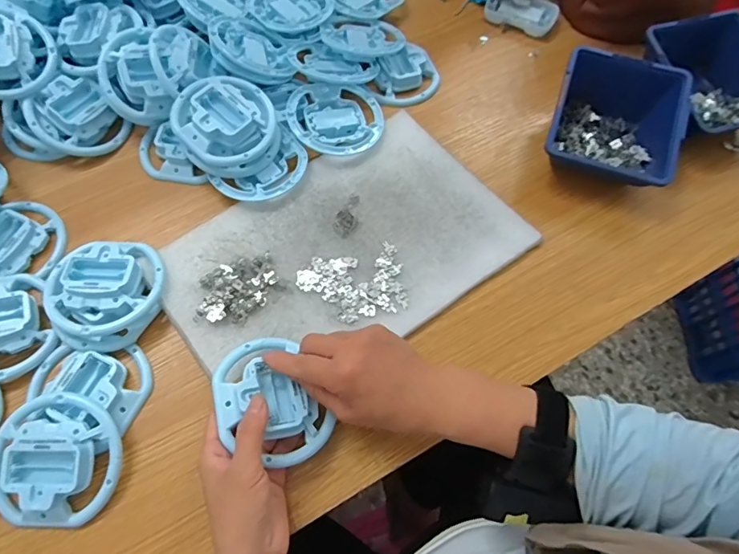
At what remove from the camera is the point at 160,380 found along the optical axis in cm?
40.6

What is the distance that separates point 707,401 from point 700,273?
33.13 inches

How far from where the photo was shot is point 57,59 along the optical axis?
47.7 cm

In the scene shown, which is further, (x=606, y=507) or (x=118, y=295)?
(x=118, y=295)

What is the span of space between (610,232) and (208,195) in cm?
41.5

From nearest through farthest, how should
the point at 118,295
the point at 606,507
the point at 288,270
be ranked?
the point at 606,507 < the point at 118,295 < the point at 288,270

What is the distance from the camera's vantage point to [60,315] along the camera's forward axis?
388mm

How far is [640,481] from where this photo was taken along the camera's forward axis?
0.321 metres

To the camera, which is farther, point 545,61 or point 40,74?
point 545,61

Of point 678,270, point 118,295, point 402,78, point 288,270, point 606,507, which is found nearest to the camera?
point 606,507

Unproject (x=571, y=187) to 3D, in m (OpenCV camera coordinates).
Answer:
(0.212, -0.095, 0.526)

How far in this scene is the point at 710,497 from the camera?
0.305 meters

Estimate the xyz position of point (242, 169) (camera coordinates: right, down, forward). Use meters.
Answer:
(-0.132, -0.112, 0.482)

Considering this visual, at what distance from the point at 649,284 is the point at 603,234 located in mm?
63

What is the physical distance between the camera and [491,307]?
458mm

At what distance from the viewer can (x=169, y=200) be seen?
48.1cm

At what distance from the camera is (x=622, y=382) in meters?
1.175

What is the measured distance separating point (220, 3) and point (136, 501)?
548mm

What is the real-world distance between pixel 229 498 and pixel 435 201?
0.333 meters

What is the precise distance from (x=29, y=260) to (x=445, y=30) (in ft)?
1.837

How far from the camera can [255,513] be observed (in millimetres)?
309

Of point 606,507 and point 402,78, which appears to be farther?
point 402,78

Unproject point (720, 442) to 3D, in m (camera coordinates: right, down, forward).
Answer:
(0.221, 0.105, 0.322)
